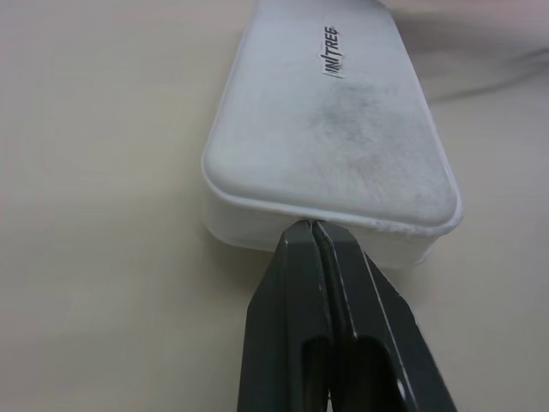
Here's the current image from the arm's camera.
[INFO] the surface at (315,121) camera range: 119 mm
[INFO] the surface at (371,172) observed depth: 105 mm
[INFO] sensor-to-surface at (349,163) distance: 107 mm
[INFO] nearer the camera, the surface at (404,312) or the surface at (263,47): the surface at (404,312)
